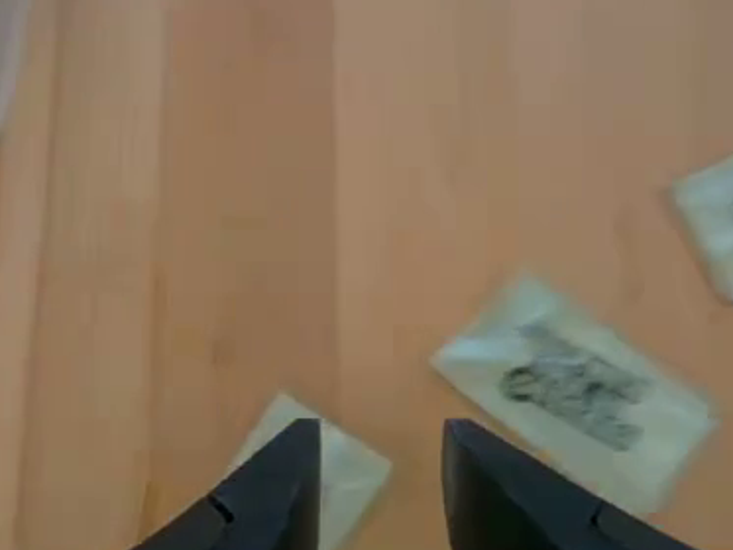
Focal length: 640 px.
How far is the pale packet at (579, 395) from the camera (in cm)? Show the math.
Real span ~ 6.5 cm
Endpoints: (475, 320), (680, 469)
Span in pixels = sqrt((680 - 475)**2 + (469 - 320)**2) = 253 px
Depth = focal length * real span / span in pixels = 640 * 6.5 / 253 = 16.4 cm
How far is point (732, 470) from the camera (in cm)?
16.3
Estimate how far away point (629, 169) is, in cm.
18.1
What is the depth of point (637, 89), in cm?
18.2
